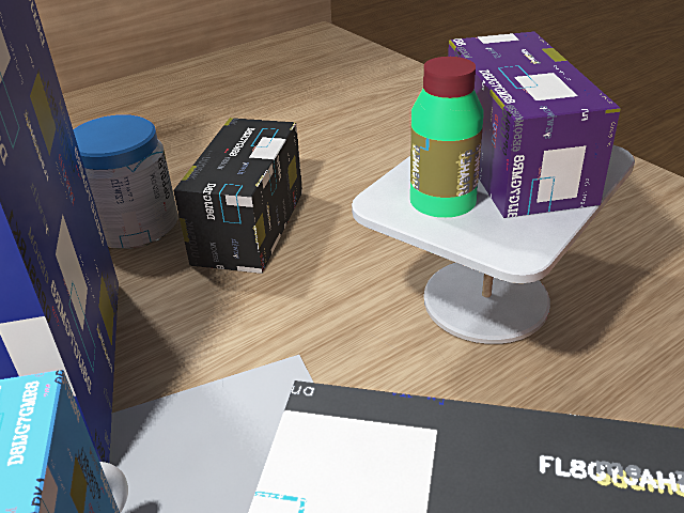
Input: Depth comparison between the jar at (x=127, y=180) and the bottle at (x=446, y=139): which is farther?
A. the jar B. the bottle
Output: A.
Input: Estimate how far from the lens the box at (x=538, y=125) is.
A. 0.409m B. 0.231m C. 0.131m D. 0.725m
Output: A.
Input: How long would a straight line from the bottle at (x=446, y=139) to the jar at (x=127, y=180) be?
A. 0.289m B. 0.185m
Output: A.
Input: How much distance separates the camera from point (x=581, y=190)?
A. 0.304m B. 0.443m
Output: B.
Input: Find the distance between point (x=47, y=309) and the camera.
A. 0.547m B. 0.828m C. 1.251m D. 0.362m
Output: D.
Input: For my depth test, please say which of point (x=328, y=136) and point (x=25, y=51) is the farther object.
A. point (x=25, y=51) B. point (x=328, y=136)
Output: B.
